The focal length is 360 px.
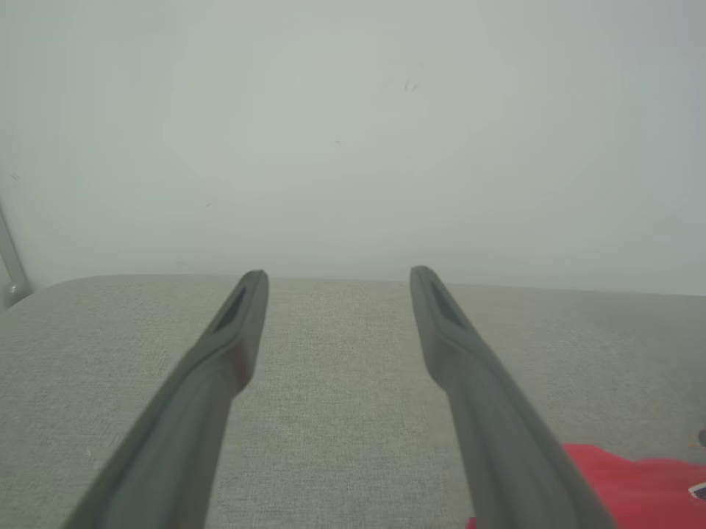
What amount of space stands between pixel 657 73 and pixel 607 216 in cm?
24.0

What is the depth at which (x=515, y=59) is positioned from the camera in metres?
0.52

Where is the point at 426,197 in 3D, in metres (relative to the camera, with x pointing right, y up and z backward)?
(0.124, 0.115, -0.611)

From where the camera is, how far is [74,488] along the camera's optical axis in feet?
0.74

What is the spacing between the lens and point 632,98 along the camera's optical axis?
55.0cm

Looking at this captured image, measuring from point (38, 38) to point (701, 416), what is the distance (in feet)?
2.92

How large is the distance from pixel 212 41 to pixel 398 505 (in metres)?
0.58

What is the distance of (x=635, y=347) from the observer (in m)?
0.39

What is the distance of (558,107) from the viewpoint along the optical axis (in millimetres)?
553

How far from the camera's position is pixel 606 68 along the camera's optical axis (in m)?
0.53

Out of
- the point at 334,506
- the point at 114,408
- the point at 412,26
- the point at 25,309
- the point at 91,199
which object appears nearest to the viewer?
the point at 334,506

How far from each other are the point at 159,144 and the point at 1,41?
0.804 feet

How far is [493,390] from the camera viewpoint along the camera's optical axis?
0.07 metres

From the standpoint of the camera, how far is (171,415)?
63 mm

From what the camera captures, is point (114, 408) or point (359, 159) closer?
point (114, 408)

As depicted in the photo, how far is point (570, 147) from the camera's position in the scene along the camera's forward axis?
1.913 feet

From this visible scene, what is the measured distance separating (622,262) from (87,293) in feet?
2.91

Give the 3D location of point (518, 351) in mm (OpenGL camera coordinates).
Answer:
(170, -89, -370)

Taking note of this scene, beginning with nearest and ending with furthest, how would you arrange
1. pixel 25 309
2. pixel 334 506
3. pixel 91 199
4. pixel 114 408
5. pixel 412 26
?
pixel 334 506
pixel 114 408
pixel 25 309
pixel 412 26
pixel 91 199

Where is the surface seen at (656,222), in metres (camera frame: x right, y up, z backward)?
(0.569, 0.079, -0.655)

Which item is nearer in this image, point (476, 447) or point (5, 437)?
point (476, 447)

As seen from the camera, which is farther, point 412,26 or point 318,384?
point 412,26

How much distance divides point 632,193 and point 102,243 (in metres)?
0.94
